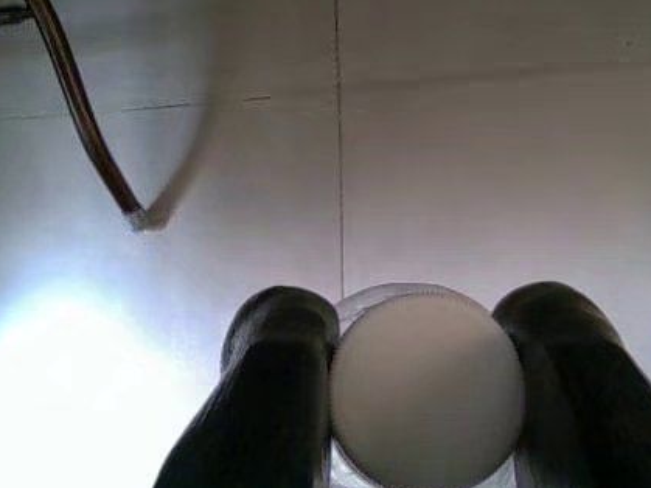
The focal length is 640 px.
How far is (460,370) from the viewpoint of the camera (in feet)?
0.269

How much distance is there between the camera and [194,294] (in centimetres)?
71.4

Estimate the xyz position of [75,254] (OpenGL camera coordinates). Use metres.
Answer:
(-0.296, -0.013, -0.764)

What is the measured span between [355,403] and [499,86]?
617mm

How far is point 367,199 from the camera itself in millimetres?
671

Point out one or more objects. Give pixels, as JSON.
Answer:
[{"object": "clear jar", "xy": [426, 420]}]

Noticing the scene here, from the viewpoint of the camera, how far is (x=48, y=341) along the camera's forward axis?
77.2 centimetres

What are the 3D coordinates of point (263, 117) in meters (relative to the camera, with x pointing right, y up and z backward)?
(-0.068, 0.139, -0.706)

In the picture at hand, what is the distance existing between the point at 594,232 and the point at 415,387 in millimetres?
590

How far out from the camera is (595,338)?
76 millimetres

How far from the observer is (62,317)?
767 millimetres

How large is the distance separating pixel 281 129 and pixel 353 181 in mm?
99

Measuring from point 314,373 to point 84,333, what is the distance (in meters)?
0.739

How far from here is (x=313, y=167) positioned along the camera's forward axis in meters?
0.687

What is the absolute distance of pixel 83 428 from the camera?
752 mm

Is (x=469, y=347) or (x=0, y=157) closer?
(x=469, y=347)

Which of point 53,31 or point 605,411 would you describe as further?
point 53,31
